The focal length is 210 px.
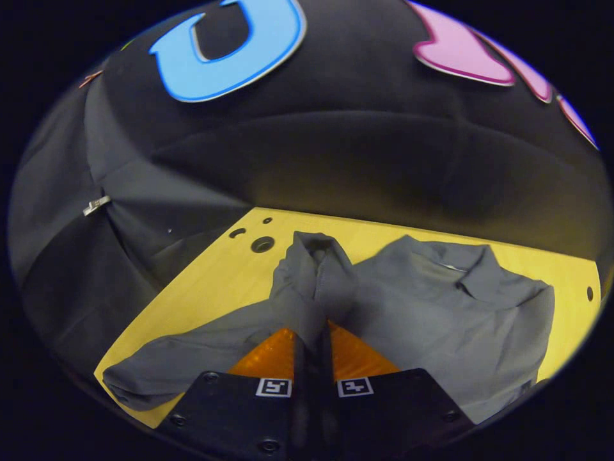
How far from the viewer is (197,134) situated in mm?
316

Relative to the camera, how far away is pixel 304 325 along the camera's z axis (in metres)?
0.12

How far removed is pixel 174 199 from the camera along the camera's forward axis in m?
0.48

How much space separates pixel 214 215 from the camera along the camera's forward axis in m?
0.54

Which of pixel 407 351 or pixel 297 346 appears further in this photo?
pixel 407 351

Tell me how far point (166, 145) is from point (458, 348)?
0.62 meters

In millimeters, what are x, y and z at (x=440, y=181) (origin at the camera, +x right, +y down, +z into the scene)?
(190, -81, 241)

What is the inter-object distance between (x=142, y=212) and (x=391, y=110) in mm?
714

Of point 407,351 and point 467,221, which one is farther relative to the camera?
point 467,221

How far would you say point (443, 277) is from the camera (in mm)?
229

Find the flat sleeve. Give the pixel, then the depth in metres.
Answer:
(176, 358), 0.172 metres

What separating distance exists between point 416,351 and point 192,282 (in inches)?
15.09

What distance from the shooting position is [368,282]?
252 millimetres

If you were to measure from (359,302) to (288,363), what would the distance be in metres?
0.16

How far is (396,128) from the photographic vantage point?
201mm

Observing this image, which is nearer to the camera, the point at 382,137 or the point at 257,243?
the point at 382,137

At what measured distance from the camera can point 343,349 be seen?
3.55 inches

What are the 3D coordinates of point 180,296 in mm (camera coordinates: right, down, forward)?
(-237, 138, 313)
